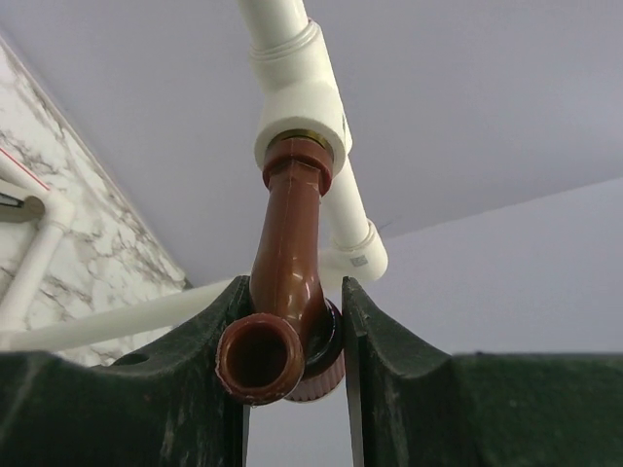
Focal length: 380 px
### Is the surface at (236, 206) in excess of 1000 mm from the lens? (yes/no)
no

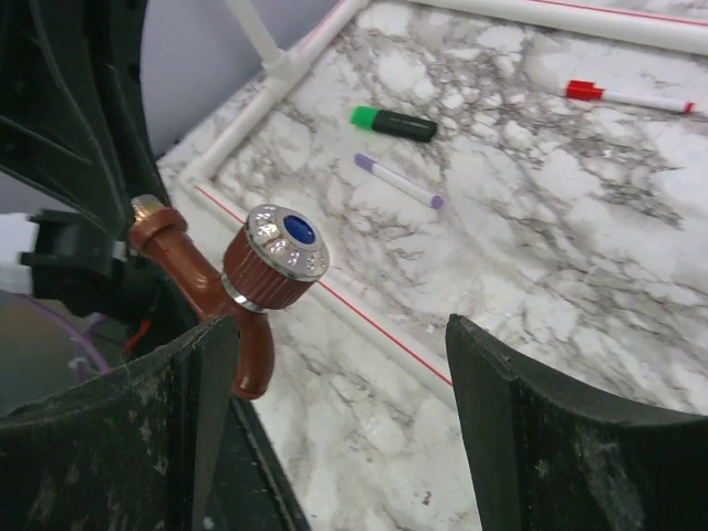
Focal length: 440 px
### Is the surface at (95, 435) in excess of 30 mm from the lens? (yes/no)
yes

